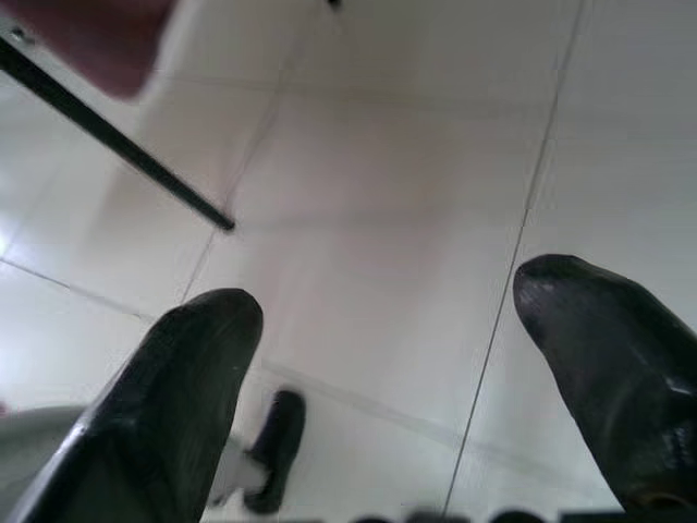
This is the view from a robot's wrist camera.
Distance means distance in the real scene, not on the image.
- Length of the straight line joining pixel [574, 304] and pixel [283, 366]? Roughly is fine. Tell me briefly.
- About 67 centimetres.
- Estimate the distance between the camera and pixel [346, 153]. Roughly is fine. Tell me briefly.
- Depth: 89 centimetres.
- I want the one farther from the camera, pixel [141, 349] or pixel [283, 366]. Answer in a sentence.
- Pixel [283, 366] is the more distant one.
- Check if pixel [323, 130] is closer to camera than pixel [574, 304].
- no
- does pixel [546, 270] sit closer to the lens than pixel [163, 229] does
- yes
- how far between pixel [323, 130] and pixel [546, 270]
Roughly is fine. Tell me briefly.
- Estimated: 88 centimetres.
